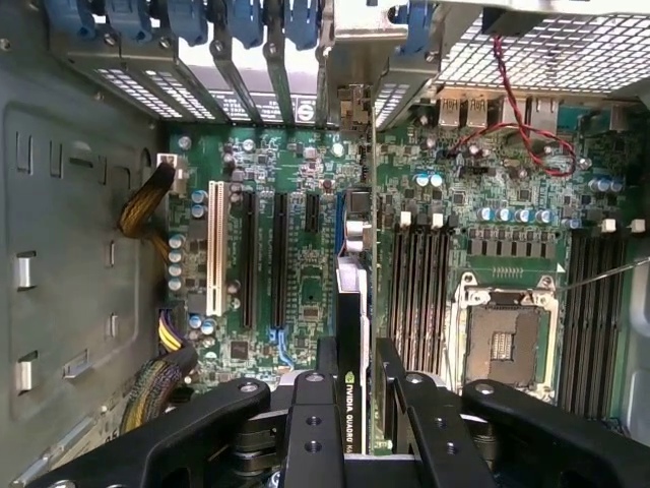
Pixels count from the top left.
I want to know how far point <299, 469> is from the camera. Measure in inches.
2.8 in

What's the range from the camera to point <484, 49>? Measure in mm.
177 mm

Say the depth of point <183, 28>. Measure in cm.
14.2 cm

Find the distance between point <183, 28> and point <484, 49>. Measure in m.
0.128 m

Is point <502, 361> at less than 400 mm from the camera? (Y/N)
Y

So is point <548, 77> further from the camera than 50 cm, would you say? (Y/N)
N

